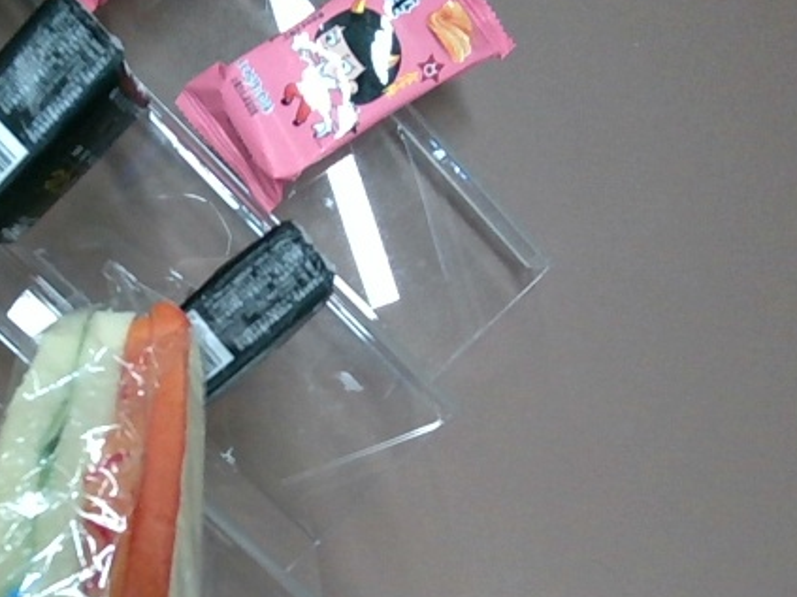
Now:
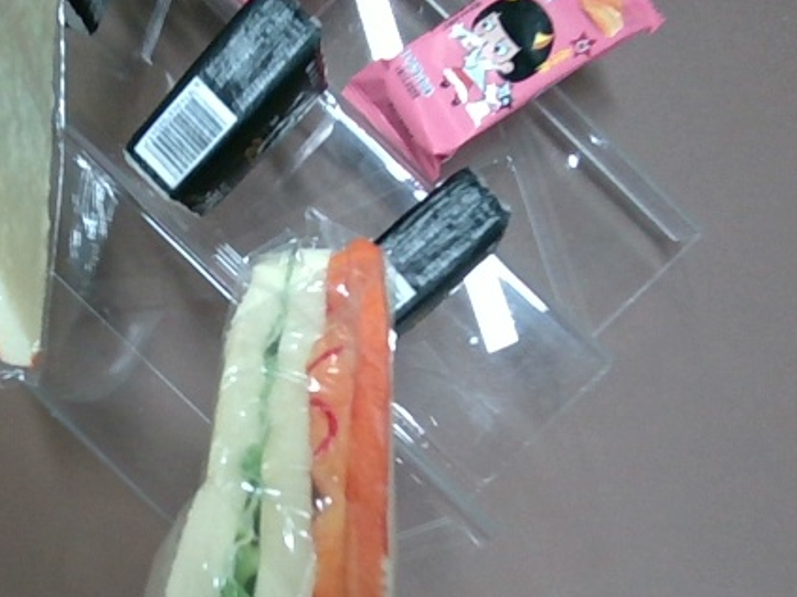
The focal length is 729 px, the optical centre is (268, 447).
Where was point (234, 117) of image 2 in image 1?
[24, 150]
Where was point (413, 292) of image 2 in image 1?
[231, 357]
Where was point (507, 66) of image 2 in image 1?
[351, 87]
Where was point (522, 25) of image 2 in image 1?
[367, 42]
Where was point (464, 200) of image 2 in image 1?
[285, 258]
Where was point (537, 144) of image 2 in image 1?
[393, 163]
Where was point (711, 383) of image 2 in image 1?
[558, 413]
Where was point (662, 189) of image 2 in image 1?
[517, 215]
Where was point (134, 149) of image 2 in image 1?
out of view
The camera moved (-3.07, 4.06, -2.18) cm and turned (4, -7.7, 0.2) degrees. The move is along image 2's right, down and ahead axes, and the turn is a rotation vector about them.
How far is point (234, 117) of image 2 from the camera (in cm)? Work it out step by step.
Match in image 1: (24, 150)
Lens distortion: small
Without the rotation = (24, 150) rotated by (-4, 7.7, -0.2) degrees = (133, 217)
Shift in x = 133 − 234 = -101 px
Pixels from centre = 133 − 268 = -135 px
Depth = (focal length × move right − pixels from centre × move ahead) ÷ shift = (729 × (-3.07) − (-135) × (-2.18)) ÷ (-101) = (-2238.03 − 294.3) ÷ (-101) = -2532.33 ÷ (-101) = 25.1 cm
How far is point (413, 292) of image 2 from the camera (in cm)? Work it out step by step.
Match in image 1: (231, 357)
Lens distortion: small
Without the rotation = (231, 357) rotated by (-4, 7.7, -0.2) degrees = (329, 408)
Shift in y = 408 − 292 = 116 px
Pixels from centre = 408 − 447 = -39 px
Depth = (focal length × move down − pixels from centre × move ahead) ÷ shift = (729 × 4.06 − (-39) × (-2.18)) ÷ 116 = (2959.74 − 85.02) ÷ 116 = 2874.72 ÷ 116 = 24.8 cm
